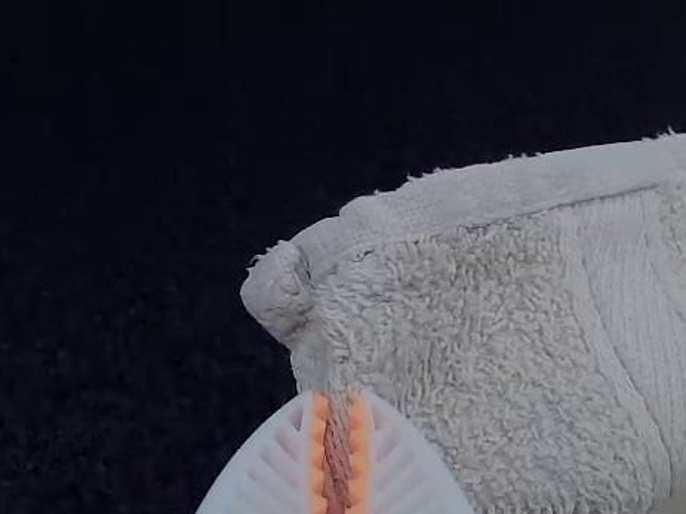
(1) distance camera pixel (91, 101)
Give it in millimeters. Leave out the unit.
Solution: 250
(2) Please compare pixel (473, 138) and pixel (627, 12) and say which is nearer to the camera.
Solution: pixel (473, 138)
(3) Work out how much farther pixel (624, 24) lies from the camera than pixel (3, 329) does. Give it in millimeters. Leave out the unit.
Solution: 99
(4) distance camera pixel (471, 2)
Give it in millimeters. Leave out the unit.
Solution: 296
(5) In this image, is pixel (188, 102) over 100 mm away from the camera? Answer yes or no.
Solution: Yes.
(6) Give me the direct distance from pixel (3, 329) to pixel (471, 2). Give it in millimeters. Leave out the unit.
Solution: 205
